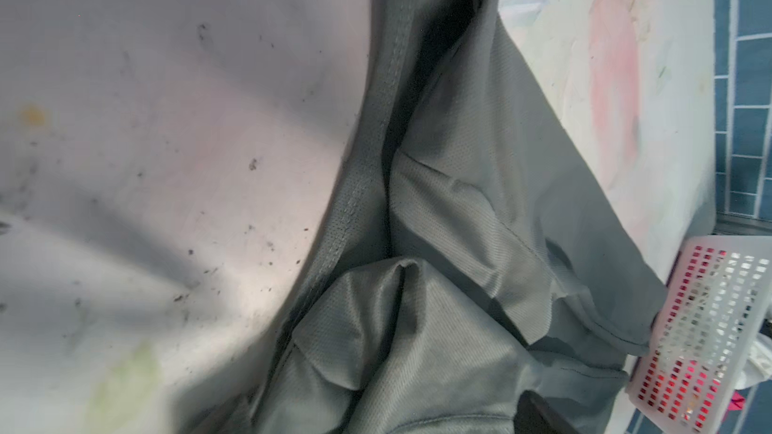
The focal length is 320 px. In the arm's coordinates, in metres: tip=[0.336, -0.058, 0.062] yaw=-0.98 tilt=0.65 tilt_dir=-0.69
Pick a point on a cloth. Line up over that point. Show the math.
Cloth: at (478, 288)
Going straight down, the gripper lands at: (316, 335)
Error right in the picture ≈ 0.090 m
Error up in the picture ≈ -0.005 m, after correcting for the viewing angle (in raw pixels, the point is above the landing spot)
Picture right, in the arm's axes = (cos(yaw), sin(yaw)) = (cos(-0.98), sin(-0.98)) = (0.557, -0.830)
Picture up, in the arm's axes = (-sin(yaw), cos(yaw)) = (0.830, 0.557)
Move = error right × picture right + error up × picture up = 0.090 × (0.557, -0.830) + (-0.005) × (0.830, 0.557) = (0.046, -0.077) m
Target = tip + move = (0.336, -0.058) + (0.046, -0.077) = (0.382, -0.135) m
Distance to move = √(0.046² + (-0.077)²) = 0.090 m
Lined up before moving (within 0.02 m)? 0.090 ≥ 0.02, so no
